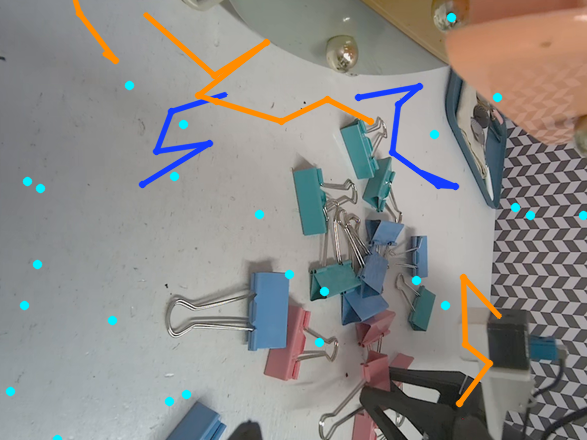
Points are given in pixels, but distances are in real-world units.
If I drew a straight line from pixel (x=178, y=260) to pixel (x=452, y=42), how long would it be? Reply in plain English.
The Euclidean distance from pixel (x=178, y=260) to pixel (x=452, y=42) measures 18.3 cm.
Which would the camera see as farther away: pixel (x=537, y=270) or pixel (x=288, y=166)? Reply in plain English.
Ranking pixel (x=537, y=270) and pixel (x=288, y=166) by depth, the farther comes out as pixel (x=537, y=270).
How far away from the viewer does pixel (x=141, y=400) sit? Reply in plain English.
From where the picture was taken, pixel (x=141, y=400) is about 20.1 cm away.
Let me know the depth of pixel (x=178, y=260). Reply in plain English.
The distance from the camera to pixel (x=178, y=260) is 21.8 cm.
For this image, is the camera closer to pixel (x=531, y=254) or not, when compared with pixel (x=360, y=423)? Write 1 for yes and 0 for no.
0
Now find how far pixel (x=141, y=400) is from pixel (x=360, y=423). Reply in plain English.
The 3D distance between pixel (x=360, y=423) and pixel (x=141, y=400) comes to 22.6 cm.
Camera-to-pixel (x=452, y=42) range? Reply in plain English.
Pixel (x=452, y=42) sits 8.9 cm from the camera.
